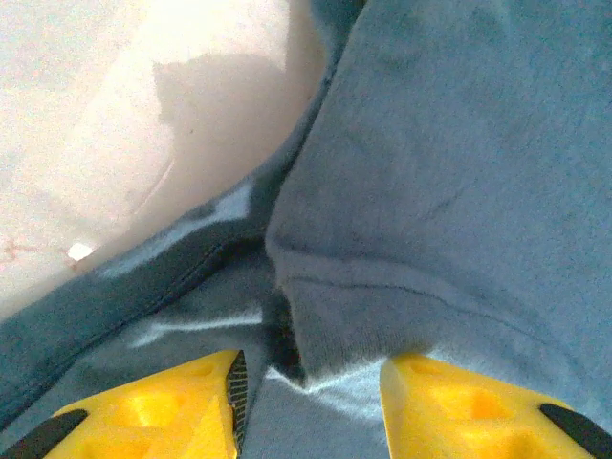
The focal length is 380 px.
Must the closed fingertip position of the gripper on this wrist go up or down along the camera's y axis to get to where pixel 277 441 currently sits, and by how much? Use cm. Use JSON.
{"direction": "down", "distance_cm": 3.2}

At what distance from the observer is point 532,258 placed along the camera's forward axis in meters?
0.128

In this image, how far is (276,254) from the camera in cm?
9.8

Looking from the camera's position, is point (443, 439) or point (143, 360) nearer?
point (443, 439)

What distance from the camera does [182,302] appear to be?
9.8cm

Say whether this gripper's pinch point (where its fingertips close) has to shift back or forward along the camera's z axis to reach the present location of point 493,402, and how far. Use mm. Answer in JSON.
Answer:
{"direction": "back", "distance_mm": 26}

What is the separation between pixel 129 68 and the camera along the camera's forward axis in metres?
0.086

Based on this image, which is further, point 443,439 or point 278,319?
point 278,319

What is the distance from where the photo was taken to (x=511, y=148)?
0.386 ft

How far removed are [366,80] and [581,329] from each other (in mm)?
125

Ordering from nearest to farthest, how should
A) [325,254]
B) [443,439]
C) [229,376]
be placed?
[443,439] → [229,376] → [325,254]

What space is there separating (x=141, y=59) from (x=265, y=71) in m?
0.029

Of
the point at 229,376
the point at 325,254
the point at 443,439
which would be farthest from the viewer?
the point at 325,254

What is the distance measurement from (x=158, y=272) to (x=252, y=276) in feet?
0.079

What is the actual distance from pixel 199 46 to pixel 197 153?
2.5 cm

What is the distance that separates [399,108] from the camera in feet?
0.337

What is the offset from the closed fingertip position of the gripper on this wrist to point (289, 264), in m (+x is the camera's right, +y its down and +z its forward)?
(-0.006, -0.026, 0.005)

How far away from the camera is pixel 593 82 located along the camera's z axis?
11.8cm

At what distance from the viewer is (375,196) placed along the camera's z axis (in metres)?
0.106

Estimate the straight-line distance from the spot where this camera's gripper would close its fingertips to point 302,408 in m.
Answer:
0.032

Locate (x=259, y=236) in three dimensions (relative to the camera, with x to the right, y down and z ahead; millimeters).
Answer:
(-13, 2, 102)

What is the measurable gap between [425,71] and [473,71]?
1.7cm

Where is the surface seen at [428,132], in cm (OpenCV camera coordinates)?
(3.5, -2.8, 10.7)

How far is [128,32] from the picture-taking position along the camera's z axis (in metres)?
0.084

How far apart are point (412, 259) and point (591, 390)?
106 mm

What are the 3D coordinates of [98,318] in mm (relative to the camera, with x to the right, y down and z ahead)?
(-52, 23, 94)

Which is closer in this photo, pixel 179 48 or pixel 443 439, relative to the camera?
pixel 443 439
